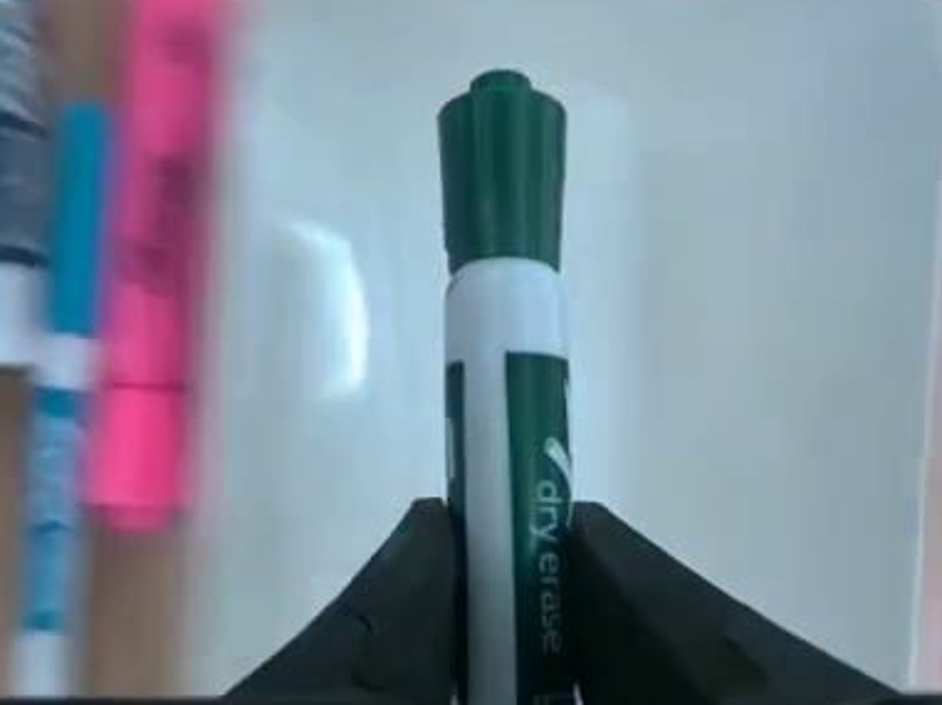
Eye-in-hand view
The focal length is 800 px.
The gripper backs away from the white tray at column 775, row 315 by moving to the left.
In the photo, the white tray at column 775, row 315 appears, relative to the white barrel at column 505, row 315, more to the right.
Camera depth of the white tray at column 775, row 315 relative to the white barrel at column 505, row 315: farther.
